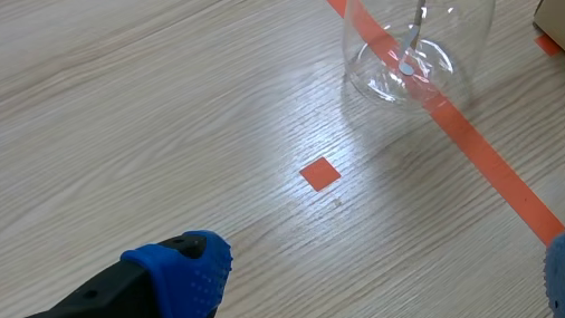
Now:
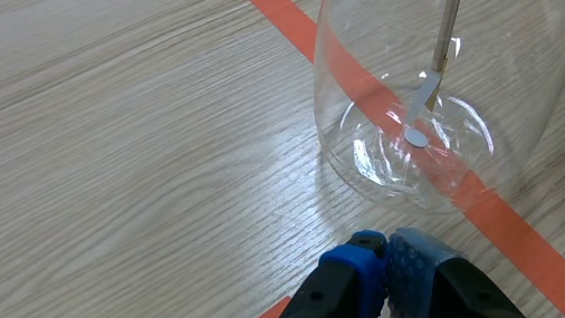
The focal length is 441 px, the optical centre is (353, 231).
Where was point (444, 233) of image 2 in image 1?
[419, 127]
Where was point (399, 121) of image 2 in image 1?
[396, 57]
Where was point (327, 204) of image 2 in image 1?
[347, 107]
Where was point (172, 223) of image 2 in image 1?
[253, 113]
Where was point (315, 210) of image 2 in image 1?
[340, 110]
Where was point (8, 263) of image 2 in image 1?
[159, 131]
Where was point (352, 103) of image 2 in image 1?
[366, 44]
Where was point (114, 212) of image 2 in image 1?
[218, 105]
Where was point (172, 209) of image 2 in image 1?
[253, 105]
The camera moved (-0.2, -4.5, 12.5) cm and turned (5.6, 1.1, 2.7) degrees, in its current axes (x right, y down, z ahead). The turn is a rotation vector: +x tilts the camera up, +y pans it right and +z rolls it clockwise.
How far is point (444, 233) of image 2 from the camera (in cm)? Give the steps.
Same point in image 1: (419, 127)
Lens distortion: small
Without the rotation = (419, 127) rotated by (-5.6, -1.1, -2.7) degrees = (405, 169)
Parallax in y = 169 - 233 = -64 px
Pixels from centre = 169 - 231 = -62 px
Depth = (focal length * move down - pixels from centre * move ahead) / parallax = (441 * (-4.5) - (-62) * 12.5) / (-64) = (-1984.5 - (-775)) / (-64) = -1209.5 / (-64) = 18.9 cm
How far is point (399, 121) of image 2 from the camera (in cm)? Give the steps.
Same point in image 1: (396, 57)
Lens distortion: small
Without the rotation = (396, 57) rotated by (-5.6, -1.1, -2.7) degrees = (379, 104)
Parallax in x = 379 - 399 = -20 px
Pixels from centre = 379 - 353 = 26 px
Depth = (focal length * move right - pixels from centre * move ahead) / parallax = (441 * (-0.2) - 26 * 12.5) / (-20) = (-88.2 - 325) / (-20) = -413.2 / (-20) = 20.7 cm
